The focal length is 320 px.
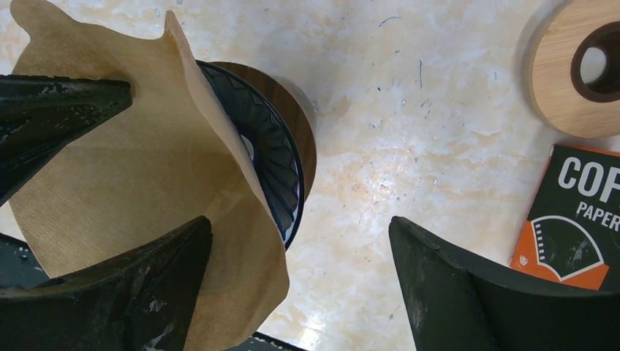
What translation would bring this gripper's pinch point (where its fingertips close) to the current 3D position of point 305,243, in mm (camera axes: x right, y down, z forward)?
(-1, 50, 190)

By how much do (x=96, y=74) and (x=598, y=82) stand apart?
369 mm

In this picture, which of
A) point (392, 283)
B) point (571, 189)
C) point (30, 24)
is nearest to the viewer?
point (30, 24)

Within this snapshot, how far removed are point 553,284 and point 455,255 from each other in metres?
0.026

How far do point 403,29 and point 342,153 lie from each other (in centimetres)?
12.3

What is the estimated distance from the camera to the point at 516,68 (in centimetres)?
27.9

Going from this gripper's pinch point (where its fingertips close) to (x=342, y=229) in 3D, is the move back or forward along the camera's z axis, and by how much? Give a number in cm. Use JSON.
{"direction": "forward", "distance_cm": 18.3}

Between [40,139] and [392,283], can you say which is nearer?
[40,139]

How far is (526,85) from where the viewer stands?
283 mm

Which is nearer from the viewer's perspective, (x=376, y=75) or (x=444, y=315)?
(x=444, y=315)

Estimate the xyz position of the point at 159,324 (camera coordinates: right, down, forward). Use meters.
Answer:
(-0.045, 0.044, 0.094)

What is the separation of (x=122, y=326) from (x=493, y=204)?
331 millimetres

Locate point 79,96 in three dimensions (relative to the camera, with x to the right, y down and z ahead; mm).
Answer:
(-70, -24, 95)

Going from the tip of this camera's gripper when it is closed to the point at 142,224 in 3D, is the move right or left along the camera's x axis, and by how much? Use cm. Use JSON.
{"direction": "left", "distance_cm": 6.8}

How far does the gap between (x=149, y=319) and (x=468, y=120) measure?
0.297 meters

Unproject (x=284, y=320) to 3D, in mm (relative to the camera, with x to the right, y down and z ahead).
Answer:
(-30, 167, 368)

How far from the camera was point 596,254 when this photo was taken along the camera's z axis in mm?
235

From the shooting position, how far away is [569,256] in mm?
258

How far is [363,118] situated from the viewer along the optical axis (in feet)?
0.984

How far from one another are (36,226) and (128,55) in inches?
2.86

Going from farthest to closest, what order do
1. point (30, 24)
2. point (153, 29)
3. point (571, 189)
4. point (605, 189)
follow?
point (153, 29) > point (571, 189) > point (605, 189) > point (30, 24)

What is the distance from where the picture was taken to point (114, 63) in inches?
4.05

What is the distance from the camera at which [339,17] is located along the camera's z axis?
278 mm

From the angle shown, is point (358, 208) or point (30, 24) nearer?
point (30, 24)

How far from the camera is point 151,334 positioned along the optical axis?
90mm

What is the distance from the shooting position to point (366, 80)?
29.1cm

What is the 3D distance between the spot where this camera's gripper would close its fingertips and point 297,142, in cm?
4.2
